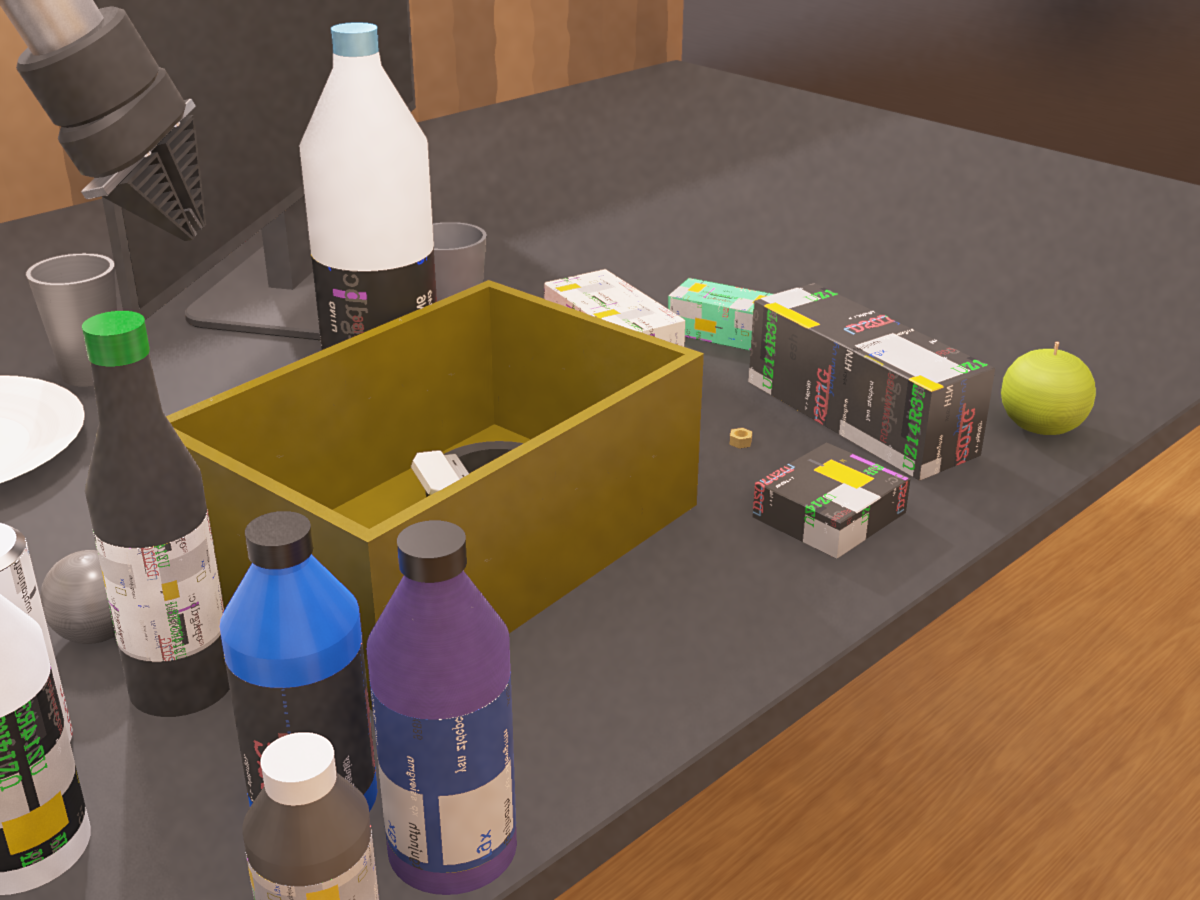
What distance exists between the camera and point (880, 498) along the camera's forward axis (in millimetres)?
921

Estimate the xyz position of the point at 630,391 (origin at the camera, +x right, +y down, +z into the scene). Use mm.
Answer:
(19, -37, 859)

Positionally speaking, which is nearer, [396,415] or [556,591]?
[556,591]

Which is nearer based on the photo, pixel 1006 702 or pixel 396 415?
pixel 396 415

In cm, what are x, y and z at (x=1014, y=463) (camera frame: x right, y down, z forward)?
(31.4, 1.0, 102.1)

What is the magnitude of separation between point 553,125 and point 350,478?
37.92 inches

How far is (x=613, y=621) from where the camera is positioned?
0.85 m

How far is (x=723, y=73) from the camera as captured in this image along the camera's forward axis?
204.5 cm

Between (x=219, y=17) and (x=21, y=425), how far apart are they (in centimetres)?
35.8

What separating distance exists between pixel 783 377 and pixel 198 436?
47.7 centimetres

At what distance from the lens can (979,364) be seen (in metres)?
1.00

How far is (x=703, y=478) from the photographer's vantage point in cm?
100.0

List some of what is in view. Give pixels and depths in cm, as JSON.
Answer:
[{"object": "bottle", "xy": [296, 655], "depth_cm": 62.7}, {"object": "box", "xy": [831, 499], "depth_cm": 91.8}]

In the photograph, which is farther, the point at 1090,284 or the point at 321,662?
the point at 1090,284

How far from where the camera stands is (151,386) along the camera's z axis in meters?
0.69

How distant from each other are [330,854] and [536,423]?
50.7 cm

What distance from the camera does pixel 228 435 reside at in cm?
85.9

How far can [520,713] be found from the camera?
0.77 meters
